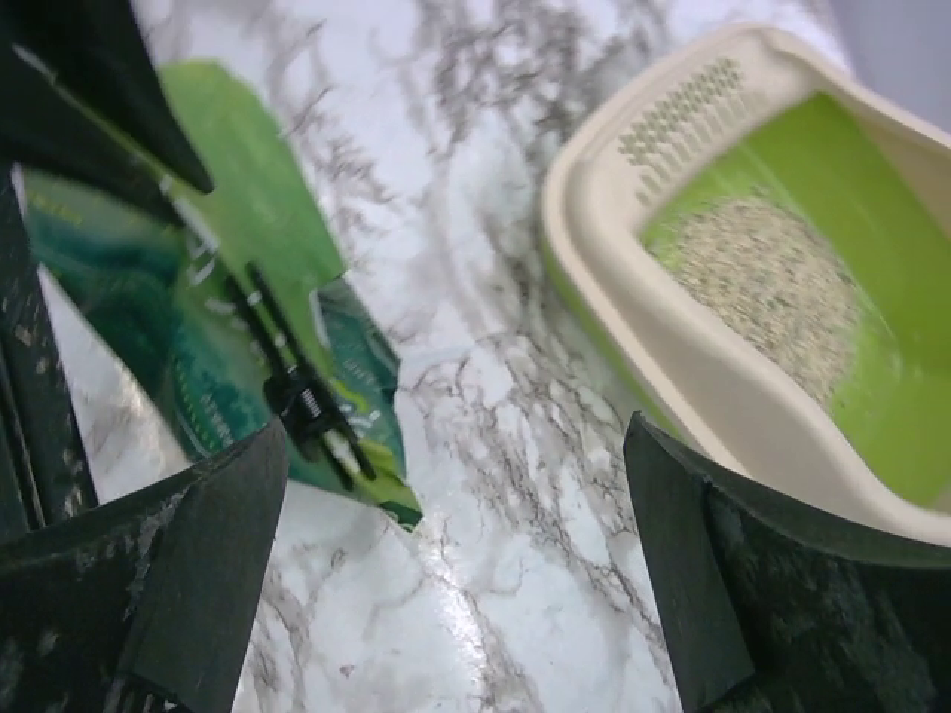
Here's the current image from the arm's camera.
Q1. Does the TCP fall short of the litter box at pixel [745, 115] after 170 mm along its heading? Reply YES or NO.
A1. YES.

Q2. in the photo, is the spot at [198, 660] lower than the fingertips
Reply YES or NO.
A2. YES.

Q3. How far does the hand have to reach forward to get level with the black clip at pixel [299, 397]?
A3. 2.1 in.

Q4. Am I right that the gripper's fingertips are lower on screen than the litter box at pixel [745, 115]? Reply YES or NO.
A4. YES.

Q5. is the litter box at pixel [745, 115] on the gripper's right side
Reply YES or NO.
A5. YES.

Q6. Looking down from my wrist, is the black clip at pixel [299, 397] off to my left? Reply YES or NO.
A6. YES.

